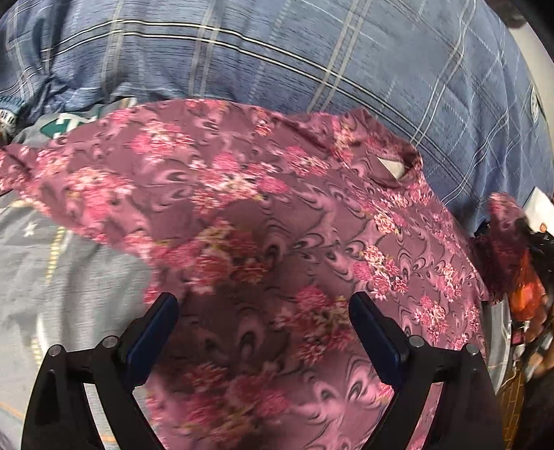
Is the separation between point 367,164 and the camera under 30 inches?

yes

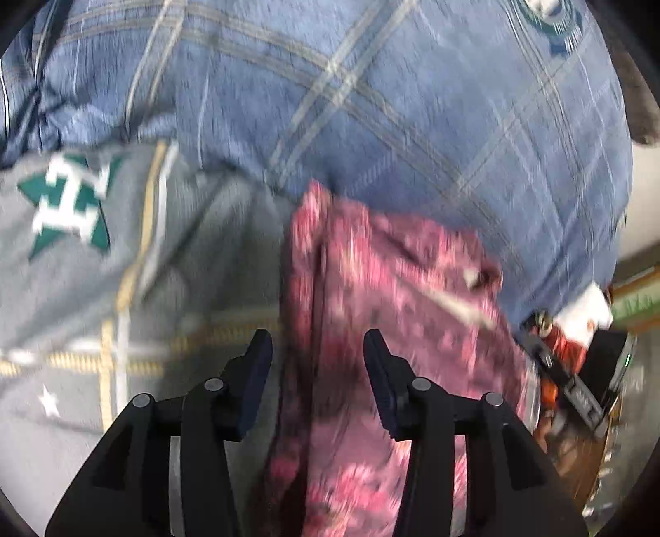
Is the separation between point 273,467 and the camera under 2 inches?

no

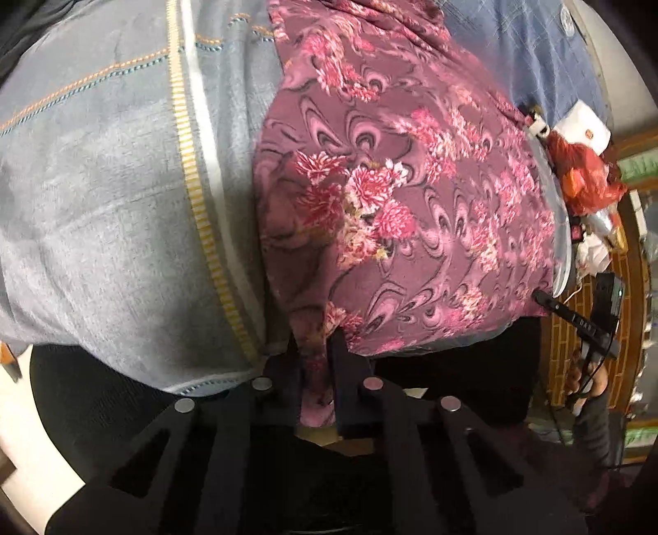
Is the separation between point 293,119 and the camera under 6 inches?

yes

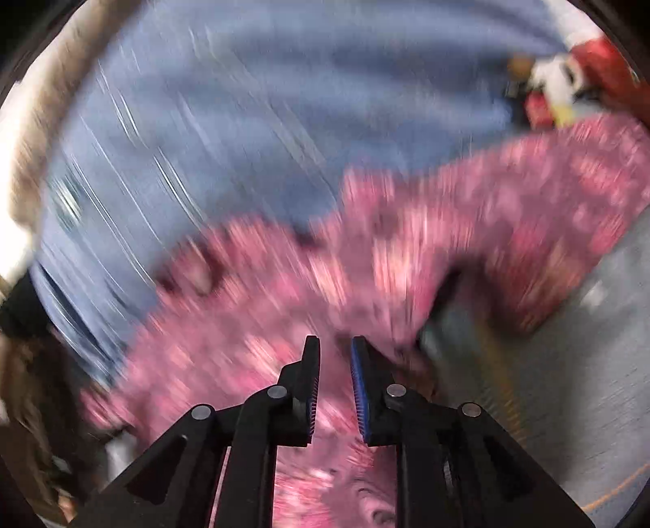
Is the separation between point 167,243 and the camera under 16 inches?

yes

